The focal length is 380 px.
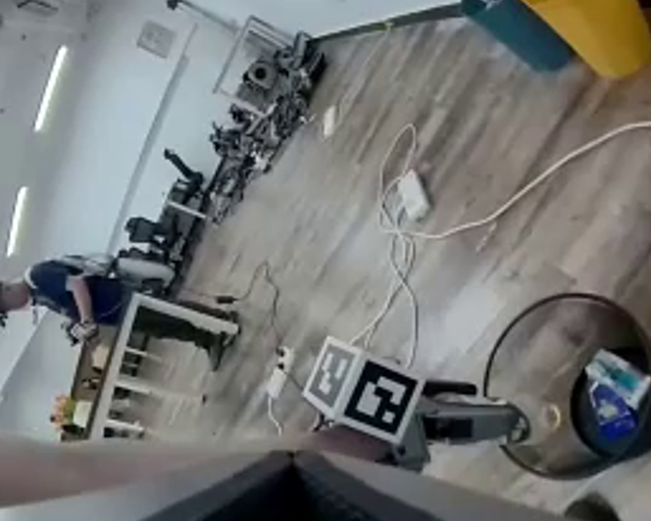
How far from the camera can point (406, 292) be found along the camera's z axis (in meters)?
1.27

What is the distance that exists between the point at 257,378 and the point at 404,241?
4.123ft

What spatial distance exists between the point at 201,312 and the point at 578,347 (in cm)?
248.4

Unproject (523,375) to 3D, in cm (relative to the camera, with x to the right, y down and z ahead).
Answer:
(44.4, 25.4, 79.5)

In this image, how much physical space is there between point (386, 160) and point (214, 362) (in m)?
2.12

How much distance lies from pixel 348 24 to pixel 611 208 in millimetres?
2666

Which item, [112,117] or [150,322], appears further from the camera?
[112,117]

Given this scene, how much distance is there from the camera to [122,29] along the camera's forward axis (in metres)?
4.90

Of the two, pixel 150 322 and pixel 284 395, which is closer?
pixel 284 395

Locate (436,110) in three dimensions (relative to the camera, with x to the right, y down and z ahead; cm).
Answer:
(46.5, -62.0, 150.8)

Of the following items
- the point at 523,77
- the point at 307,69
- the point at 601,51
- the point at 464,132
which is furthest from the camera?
the point at 307,69

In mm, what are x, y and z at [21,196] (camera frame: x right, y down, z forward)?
(-4985, -1109, 5149)

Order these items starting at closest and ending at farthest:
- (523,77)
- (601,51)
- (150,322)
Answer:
1. (601,51)
2. (523,77)
3. (150,322)

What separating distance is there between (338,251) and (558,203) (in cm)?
109.5

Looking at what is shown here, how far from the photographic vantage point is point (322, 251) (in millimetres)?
1998

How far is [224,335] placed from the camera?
9.466 ft

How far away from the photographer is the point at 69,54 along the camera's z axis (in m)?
4.74

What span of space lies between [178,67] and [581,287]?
6.29 m

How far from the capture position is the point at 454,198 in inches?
48.37

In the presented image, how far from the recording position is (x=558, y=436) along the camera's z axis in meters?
0.67

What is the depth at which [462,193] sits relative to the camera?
1.20m

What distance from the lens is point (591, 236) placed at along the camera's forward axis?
2.509ft

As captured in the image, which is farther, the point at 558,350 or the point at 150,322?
the point at 150,322
